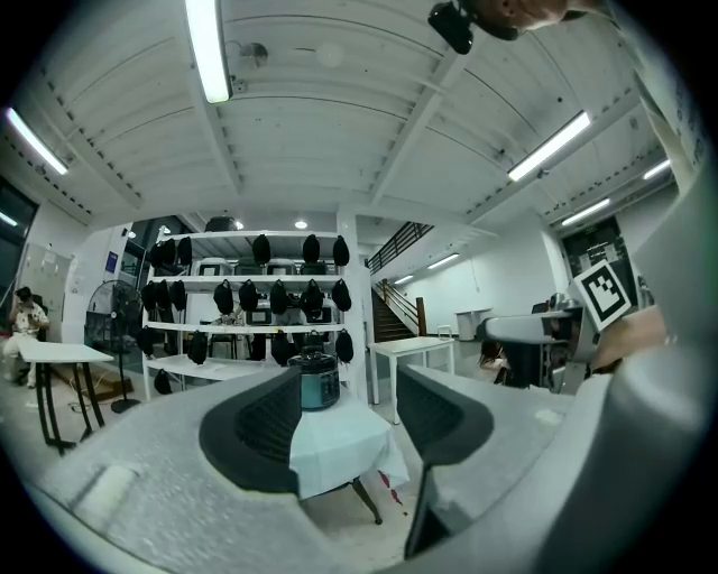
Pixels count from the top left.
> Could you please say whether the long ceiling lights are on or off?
The long ceiling lights are on.
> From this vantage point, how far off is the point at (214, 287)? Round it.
1.4 meters
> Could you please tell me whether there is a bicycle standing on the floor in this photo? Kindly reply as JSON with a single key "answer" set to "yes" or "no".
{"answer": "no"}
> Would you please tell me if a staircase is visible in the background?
Yes, it is.
